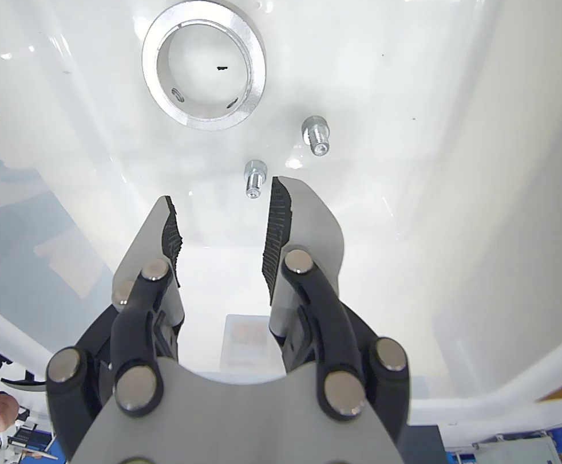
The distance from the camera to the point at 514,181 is 0.157 meters.
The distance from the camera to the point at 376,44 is 0.104 meters.
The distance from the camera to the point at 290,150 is 0.138 meters.
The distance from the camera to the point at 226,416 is 0.057 meters.
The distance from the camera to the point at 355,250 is 0.199 meters.
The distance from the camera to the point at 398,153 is 0.142 meters.
